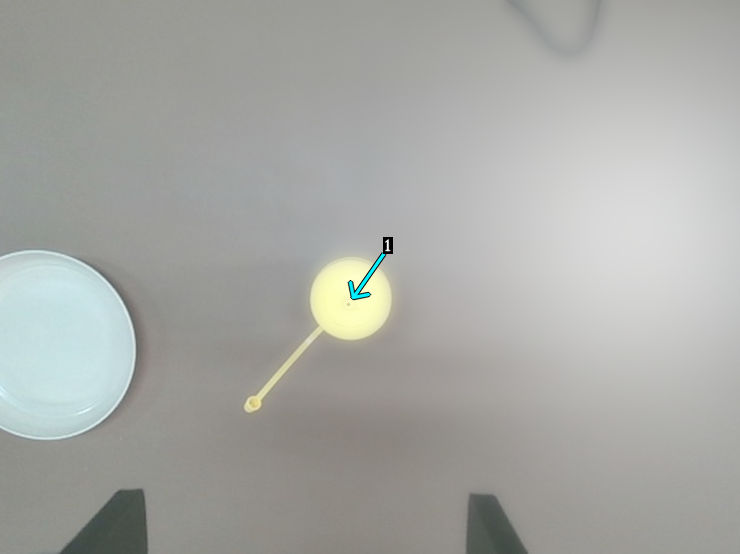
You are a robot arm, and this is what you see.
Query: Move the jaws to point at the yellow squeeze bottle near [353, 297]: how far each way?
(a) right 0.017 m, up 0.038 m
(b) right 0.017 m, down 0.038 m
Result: a
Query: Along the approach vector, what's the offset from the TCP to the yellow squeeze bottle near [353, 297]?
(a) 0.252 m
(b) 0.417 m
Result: a
